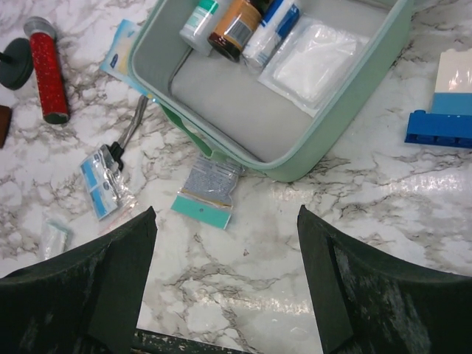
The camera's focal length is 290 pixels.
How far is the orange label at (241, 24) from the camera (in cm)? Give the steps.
Actual size ≈ 3.8 cm
Edges: (225, 13), (253, 32)
Apparent size = sqrt((253 - 225)^2 + (32 - 13)^2) = 34 px
Distance = focal length * actual size / apparent size = 290 * 3.8 / 34 = 32.4 cm
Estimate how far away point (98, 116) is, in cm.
48.9
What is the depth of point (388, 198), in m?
0.282
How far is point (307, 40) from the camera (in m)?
0.317
